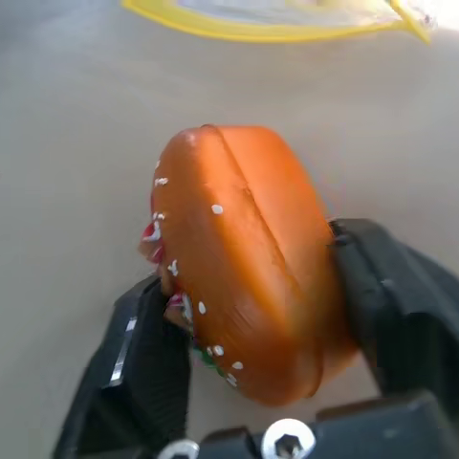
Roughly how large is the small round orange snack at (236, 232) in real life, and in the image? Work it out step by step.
Real size ≈ 6.4 cm
Edge pixels: (178, 135), (324, 379)
Size in pixels = √((324 - 178)² + (379 - 135)²) = 284 px
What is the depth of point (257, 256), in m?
0.07
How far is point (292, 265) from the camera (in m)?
0.08
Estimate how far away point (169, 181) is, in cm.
8.9
